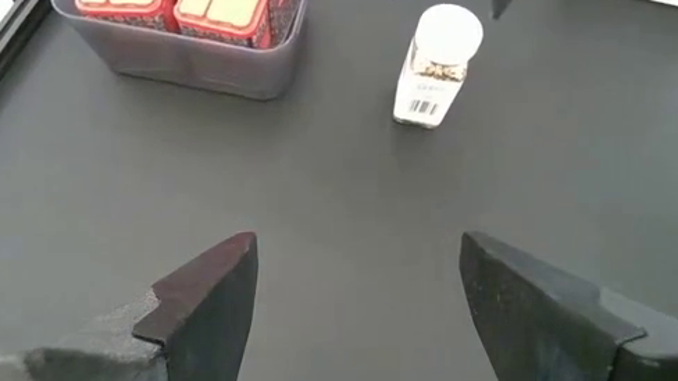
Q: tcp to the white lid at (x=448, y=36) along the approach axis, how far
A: Counting only the direction the gripper points, the white lid at (x=448, y=36) is ahead of the jaw tips by 23.2 centimetres.
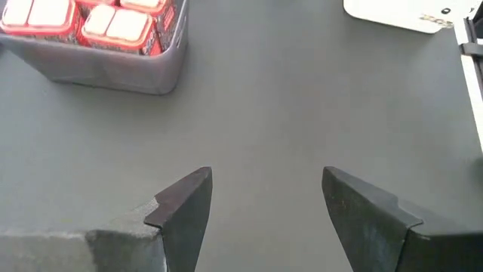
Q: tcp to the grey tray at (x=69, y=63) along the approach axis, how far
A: Counting only the direction the gripper points, the grey tray at (x=69, y=63) is ahead of the jaw tips by 19.2 centimetres.
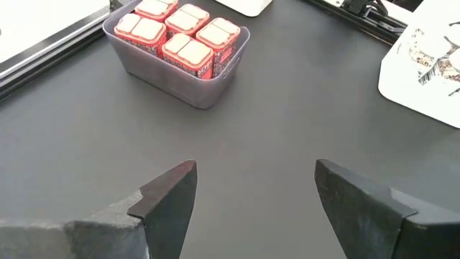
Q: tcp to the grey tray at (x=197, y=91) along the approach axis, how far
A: Counting only the direction the gripper points, the grey tray at (x=197, y=91) is ahead of the jaw tips by 24.4 centimetres.
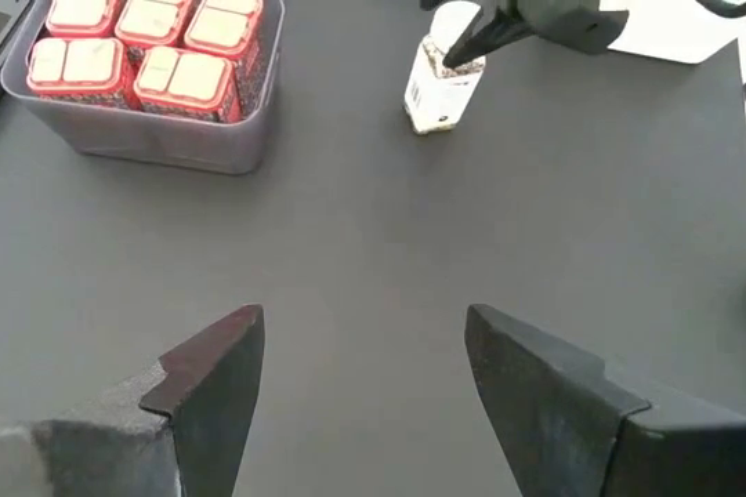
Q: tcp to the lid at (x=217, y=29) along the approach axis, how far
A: Counting only the direction the gripper points, the lid at (x=217, y=29) is ahead of the jaw tips by 28.3 centimetres.
